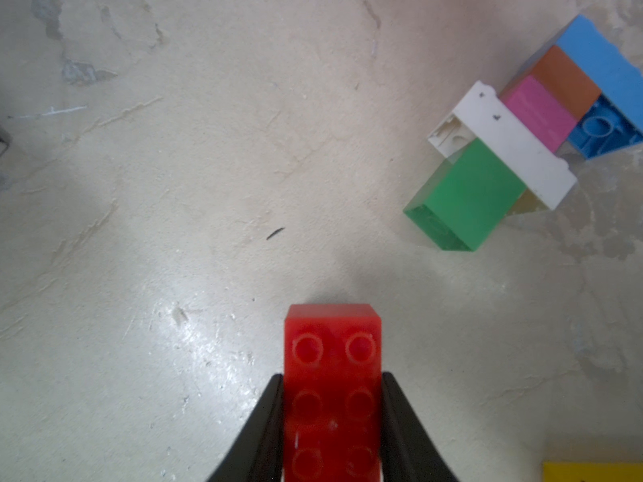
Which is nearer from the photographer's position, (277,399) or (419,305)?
(277,399)

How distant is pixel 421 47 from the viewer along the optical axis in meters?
0.154

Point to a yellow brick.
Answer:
(595, 471)

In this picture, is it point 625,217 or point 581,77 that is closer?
point 581,77

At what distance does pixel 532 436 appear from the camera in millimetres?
151

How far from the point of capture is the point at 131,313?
0.149 m

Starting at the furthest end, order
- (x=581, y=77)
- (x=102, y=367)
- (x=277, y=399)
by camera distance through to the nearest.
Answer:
(x=102, y=367) → (x=581, y=77) → (x=277, y=399)

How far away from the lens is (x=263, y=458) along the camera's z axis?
0.068m

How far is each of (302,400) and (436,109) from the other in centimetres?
15.3

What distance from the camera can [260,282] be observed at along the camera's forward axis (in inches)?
5.93

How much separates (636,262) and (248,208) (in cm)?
22.9

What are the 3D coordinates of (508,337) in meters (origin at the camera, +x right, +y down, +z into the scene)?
(0.108, 0.052, 0.152)

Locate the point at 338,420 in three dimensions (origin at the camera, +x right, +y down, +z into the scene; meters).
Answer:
(0.005, 0.051, 0.083)

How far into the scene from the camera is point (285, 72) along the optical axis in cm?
15.3

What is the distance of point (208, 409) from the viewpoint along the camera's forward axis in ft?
0.488

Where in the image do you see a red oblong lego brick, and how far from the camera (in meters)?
[332, 346], 0.085 meters

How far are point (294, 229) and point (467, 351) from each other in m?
0.117

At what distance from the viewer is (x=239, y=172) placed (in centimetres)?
15.1

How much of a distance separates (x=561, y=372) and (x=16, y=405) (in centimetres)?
29.6
